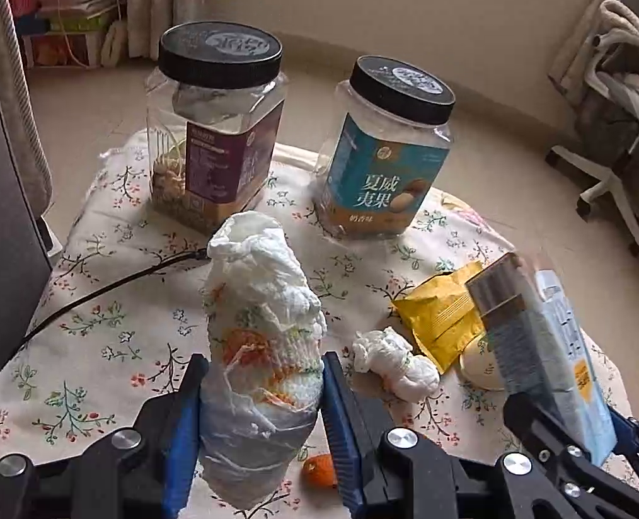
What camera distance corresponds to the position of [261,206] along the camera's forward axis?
1.237ft

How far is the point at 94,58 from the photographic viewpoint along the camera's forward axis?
104.2 cm

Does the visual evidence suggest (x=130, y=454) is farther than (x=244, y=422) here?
No

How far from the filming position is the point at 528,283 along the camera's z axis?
161mm

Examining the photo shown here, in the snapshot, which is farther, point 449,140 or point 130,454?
point 449,140

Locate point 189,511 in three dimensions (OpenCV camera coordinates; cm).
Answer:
(-7.5, 15.6, 19.3)

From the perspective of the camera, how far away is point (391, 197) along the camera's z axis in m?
0.348

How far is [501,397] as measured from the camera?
0.308m

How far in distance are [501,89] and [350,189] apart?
146.0 cm

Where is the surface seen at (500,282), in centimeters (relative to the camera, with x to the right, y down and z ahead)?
(8.6, 1.0, 17.0)

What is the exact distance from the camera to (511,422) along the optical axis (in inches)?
6.03

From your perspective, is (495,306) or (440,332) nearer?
(495,306)

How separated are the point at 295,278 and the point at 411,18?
1509 millimetres

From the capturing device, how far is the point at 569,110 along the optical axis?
1.403 meters

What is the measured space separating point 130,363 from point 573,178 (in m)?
1.736

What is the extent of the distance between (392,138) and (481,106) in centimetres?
144.1

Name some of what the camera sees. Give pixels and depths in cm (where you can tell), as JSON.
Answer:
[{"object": "yellow wrapper", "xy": [446, 311], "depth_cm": 32.1}, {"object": "floral tablecloth", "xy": [121, 358], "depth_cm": 24.4}, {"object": "black cable", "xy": [109, 289]}, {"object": "crumpled tissue", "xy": [396, 361], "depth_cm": 27.0}, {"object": "carton", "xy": [550, 358], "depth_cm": 15.0}]

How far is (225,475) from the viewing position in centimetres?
9.9
